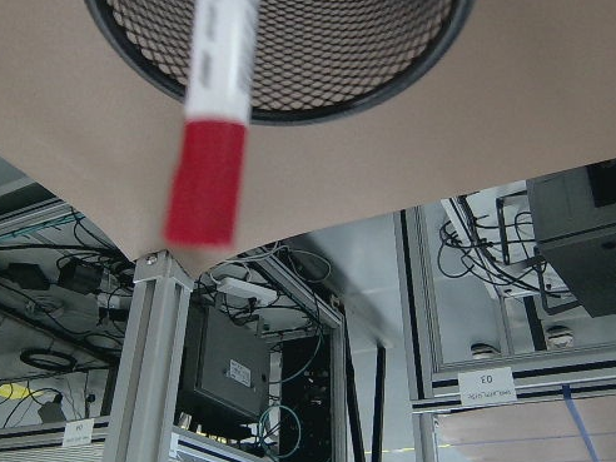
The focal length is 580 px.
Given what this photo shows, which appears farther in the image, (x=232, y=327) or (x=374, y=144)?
(x=232, y=327)

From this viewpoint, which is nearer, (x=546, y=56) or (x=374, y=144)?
(x=546, y=56)

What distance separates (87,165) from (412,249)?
2.609 feet

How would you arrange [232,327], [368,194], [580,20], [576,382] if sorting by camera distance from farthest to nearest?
[232,327]
[576,382]
[368,194]
[580,20]

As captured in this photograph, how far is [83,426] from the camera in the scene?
3.974 feet

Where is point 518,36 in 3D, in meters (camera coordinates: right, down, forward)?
(0.097, -0.090, 0.269)

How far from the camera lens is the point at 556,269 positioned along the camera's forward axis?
1.45m

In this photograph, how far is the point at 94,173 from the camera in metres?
0.36

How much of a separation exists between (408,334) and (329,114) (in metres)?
0.88

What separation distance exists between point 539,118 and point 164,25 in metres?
0.23

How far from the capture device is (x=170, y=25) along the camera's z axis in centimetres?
16.2

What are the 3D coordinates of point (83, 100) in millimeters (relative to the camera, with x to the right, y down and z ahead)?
(-120, -70, 304)

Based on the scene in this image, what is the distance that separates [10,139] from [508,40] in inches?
10.85

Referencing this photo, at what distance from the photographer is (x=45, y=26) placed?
263 millimetres

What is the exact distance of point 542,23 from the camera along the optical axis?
263 millimetres

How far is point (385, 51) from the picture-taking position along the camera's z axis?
0.527ft

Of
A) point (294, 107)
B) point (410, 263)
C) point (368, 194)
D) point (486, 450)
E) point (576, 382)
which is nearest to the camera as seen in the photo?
point (294, 107)

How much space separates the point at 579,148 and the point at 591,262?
47.99 inches

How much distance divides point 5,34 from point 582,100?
0.29m

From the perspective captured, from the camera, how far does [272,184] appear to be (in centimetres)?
37.1

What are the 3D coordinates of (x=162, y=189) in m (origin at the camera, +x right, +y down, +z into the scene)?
(-0.095, -0.027, 0.373)

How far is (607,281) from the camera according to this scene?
150.3cm
